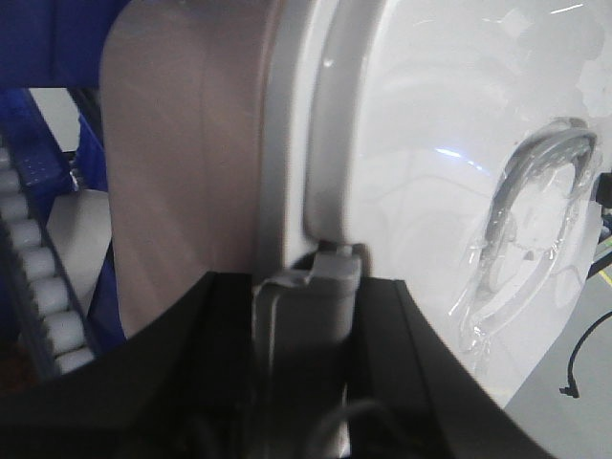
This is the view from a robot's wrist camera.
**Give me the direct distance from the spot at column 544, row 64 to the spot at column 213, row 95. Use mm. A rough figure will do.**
115

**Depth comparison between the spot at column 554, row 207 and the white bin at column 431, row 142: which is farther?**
spot at column 554, row 207

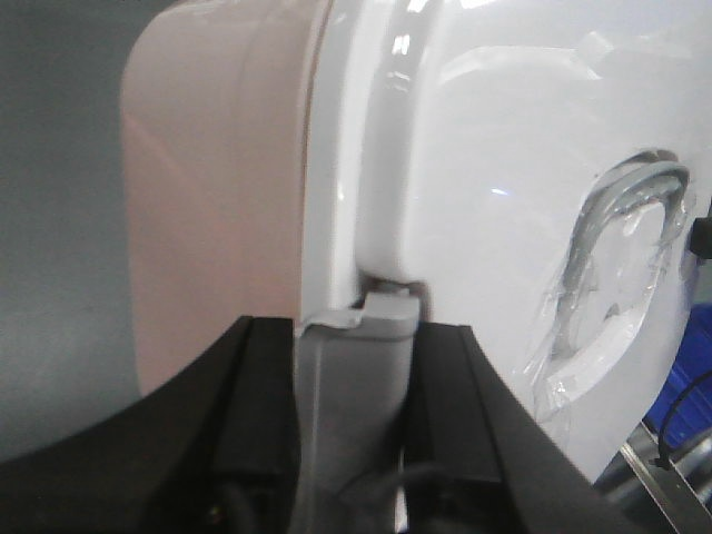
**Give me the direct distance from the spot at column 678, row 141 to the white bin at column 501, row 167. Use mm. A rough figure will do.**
118

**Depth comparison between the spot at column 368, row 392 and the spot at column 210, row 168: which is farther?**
spot at column 210, row 168

